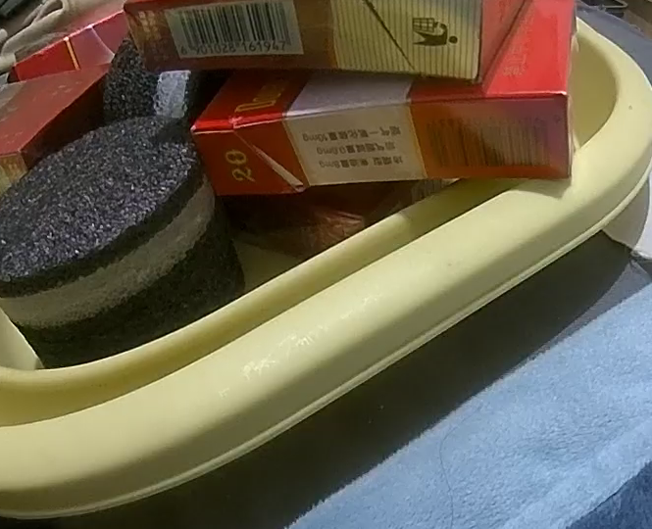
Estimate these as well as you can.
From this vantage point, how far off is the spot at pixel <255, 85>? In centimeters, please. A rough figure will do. About 15 centimeters.
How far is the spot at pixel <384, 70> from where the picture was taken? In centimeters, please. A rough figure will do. About 13 centimeters.
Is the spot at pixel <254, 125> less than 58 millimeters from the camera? No.
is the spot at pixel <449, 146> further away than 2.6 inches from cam Yes.
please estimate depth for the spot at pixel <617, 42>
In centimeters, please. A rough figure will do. About 24 centimeters.
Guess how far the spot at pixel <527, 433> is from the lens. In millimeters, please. About 113 millimeters.
